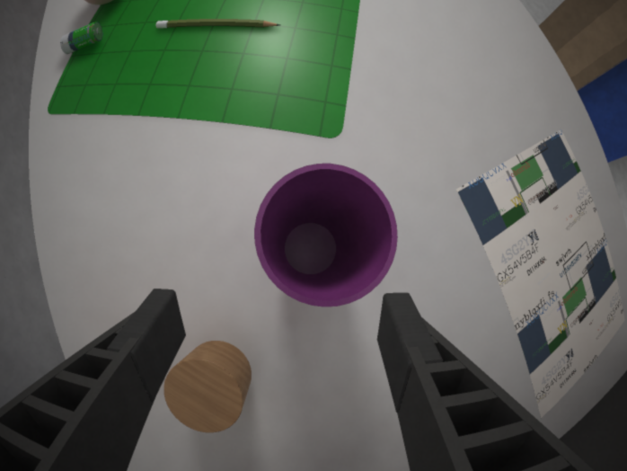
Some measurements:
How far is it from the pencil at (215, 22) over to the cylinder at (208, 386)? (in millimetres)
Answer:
Estimated: 339 mm.
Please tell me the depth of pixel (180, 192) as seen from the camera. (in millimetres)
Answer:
256 mm, roughly.
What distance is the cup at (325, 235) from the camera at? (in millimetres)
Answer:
The depth is 258 mm.
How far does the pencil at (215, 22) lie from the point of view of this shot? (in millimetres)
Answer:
It's 269 mm away.
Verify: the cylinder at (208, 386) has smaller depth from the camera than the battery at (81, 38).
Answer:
yep
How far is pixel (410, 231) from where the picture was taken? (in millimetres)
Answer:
That's 269 mm.
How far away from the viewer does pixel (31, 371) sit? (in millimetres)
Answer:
357 mm from the camera.
